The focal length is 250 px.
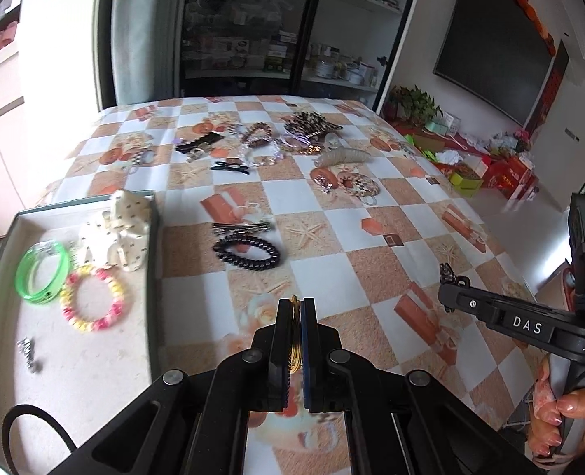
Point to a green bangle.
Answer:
(41, 272)

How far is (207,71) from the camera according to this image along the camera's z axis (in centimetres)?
80.6

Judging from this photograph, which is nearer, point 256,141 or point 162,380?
point 162,380

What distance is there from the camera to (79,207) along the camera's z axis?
20.9 centimetres

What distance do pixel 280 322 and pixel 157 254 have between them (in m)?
0.186

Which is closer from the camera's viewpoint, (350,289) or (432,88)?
(350,289)

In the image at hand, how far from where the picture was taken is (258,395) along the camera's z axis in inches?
2.64

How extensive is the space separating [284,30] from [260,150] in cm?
78.8

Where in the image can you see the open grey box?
[155, 223]

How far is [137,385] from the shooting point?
0.469 ft

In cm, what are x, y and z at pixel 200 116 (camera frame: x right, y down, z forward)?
(-18.9, -24.6, 45.3)

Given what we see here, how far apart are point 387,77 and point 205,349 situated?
128.8 cm

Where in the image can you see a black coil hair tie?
(247,249)

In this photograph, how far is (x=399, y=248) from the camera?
294mm

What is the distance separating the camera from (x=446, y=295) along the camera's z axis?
0.594 ft

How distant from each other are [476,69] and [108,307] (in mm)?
2195

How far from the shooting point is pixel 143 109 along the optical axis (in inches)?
18.02

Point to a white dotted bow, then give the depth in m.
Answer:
(120, 235), 0.188 m

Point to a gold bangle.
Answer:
[293,332]

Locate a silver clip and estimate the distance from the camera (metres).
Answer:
(241, 228), 0.271 metres

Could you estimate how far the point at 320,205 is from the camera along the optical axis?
1.050 feet

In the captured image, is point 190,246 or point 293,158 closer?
point 190,246

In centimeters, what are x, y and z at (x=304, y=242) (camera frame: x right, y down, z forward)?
(1.3, 0.6, 27.3)
